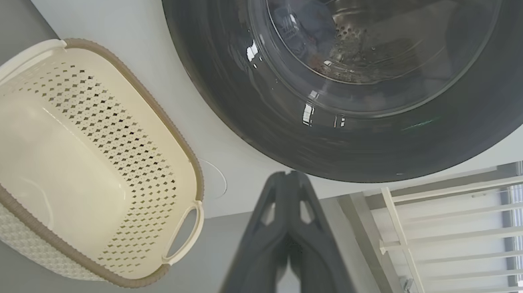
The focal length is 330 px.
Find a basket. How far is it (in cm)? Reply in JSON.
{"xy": [66, 164], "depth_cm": 46.0}
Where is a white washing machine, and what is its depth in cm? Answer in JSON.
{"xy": [348, 27], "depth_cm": 42.8}
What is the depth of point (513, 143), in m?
0.444
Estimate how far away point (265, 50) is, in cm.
43.0
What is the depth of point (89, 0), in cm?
43.2
